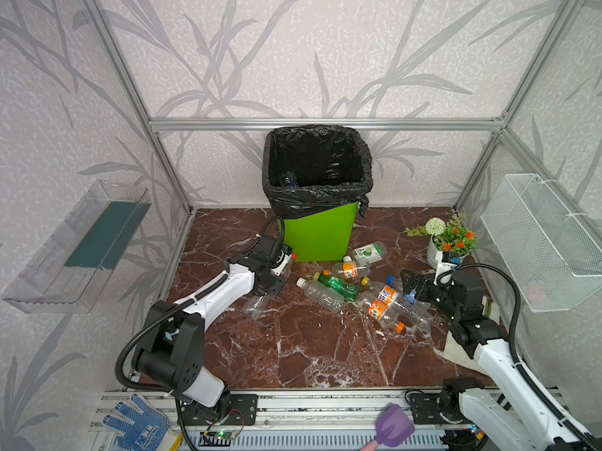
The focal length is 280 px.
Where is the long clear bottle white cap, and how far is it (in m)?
(316, 290), 0.924 m
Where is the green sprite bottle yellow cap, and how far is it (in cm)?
(349, 291), 91.6 cm
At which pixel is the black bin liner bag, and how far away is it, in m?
(352, 182), 0.765 m
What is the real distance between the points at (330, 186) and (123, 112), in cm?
68.0
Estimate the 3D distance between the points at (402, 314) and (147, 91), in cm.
107.4
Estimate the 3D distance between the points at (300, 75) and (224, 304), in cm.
71.4
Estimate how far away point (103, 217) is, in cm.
76.3
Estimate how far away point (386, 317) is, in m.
0.915
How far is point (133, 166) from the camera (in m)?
0.927
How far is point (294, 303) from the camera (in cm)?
95.5
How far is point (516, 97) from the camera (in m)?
0.899
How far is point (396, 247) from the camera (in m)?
1.108
